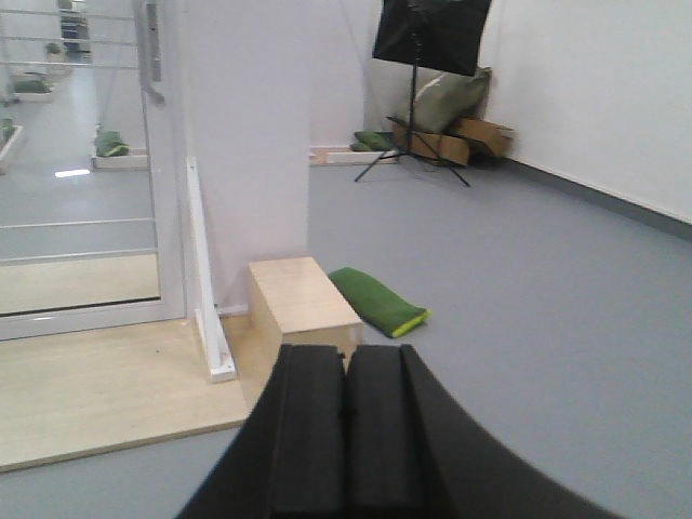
Q1. Tell me if point (634, 234) is beyond 5m from the camera.
A1. No.

Q2. What is the depth value of the light stand at (429, 35)? Reply in plain English.
A2. Somewhere near 3.71m.

Q3. Need depth of point (294, 239) from the camera. Reply in plain English.
A3. It's about 1.90m away.

Q4. Estimate the real-world distance between point (673, 172) and the light stand at (429, 35). Reply in plain English.
A4. Around 1.77m, point to point.

Q5. Of point (158, 112) and point (673, 172), which one is farther from the camera? Reply in plain English.
A5. It's point (673, 172).

Q6. In this image, which is closer: point (287, 480) or point (563, 228)? Reply in plain English.
A6. It's point (287, 480).

